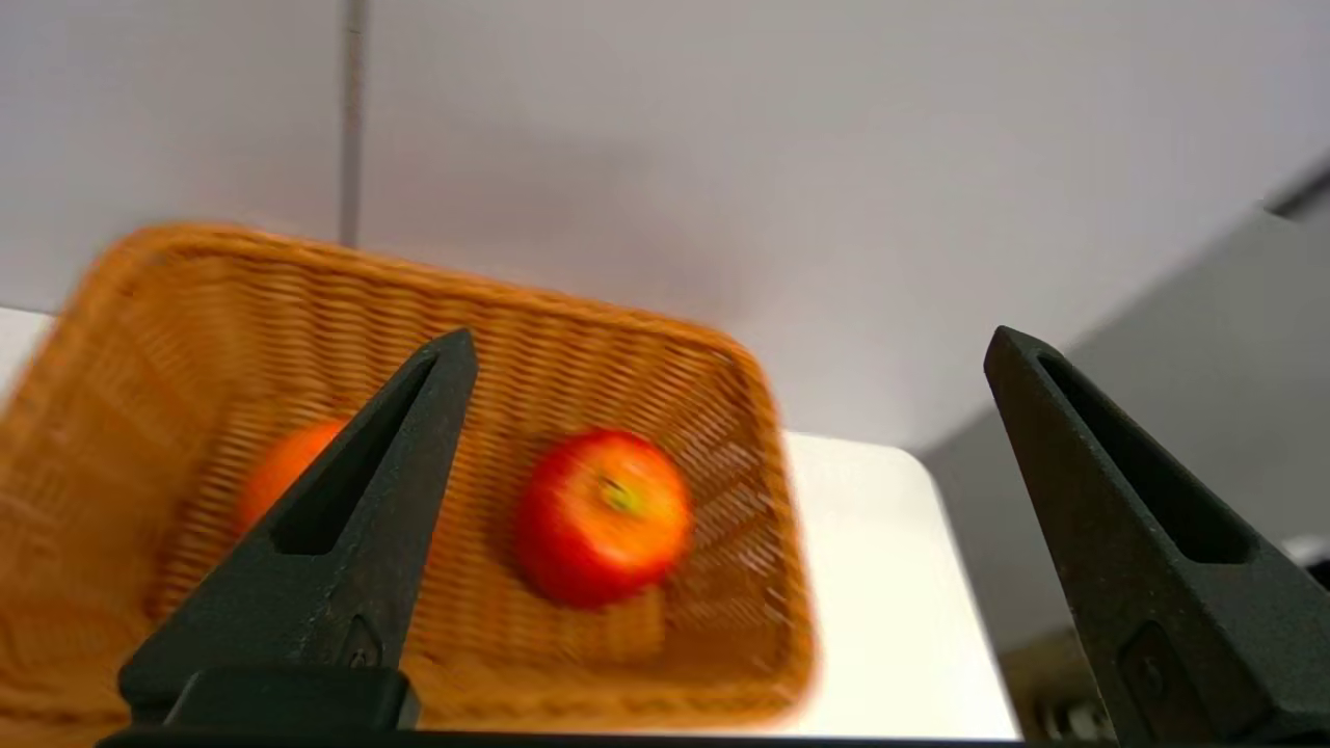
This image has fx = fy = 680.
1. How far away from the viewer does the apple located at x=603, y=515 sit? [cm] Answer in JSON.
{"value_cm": 28.1}
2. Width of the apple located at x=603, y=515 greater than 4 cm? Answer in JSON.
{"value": true}
